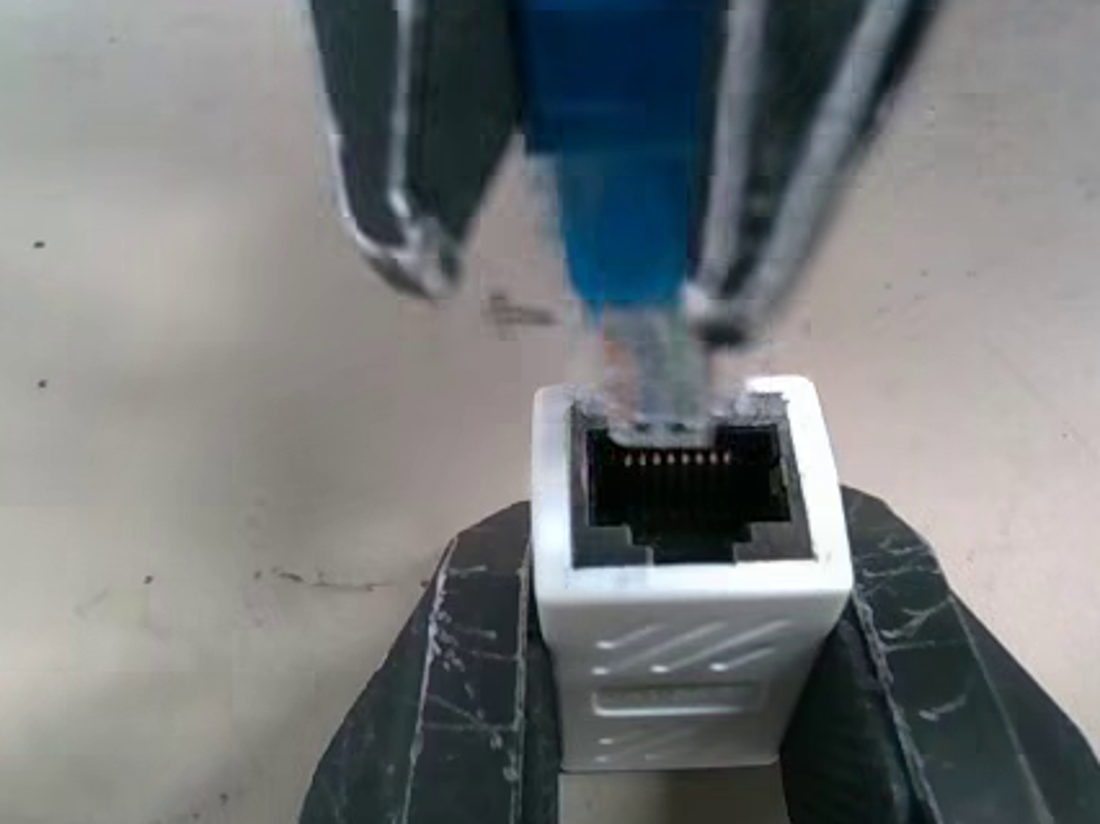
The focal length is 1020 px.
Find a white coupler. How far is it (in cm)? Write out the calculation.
Pixel: (690, 577)
Edge pixels: (530, 583), (850, 567)
Apparent size = √((850 − 530)² + (583 − 567)²) = 320 px
Real size ≈ 2.2 cm
Distance from the camera = focal length × real size ÷ apparent size = 1020 × 2.2 ÷ 320 = 7.0 cm
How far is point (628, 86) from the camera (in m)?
0.06
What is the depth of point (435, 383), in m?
0.11
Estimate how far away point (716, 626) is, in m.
0.07
